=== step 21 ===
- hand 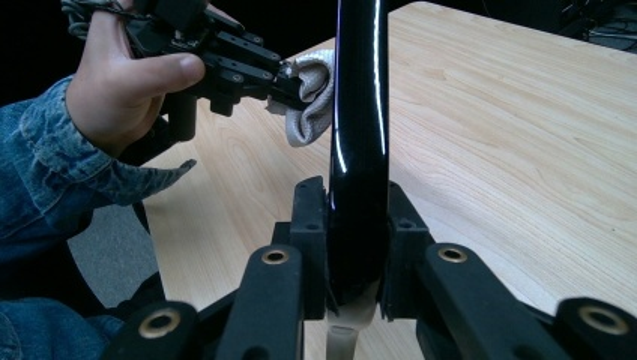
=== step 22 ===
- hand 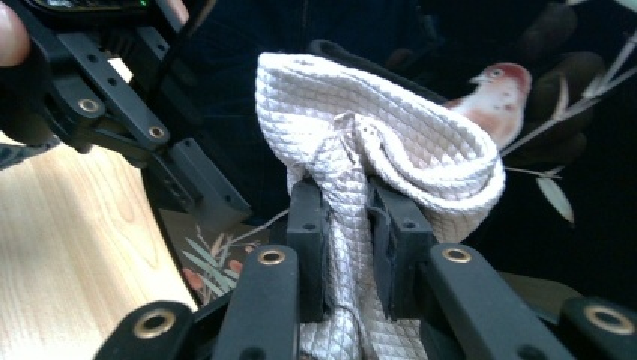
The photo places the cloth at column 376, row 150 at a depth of 8.8 centimeters.
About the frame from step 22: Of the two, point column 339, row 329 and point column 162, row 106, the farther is point column 162, row 106.
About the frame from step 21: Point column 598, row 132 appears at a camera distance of 32.6 centimeters.
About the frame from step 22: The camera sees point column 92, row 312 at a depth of 19.8 centimeters.
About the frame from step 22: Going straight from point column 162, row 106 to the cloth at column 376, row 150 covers 9.4 centimeters.
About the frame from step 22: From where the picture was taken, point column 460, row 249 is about 7.0 centimeters away.
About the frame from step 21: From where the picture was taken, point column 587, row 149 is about 31.5 centimeters away.
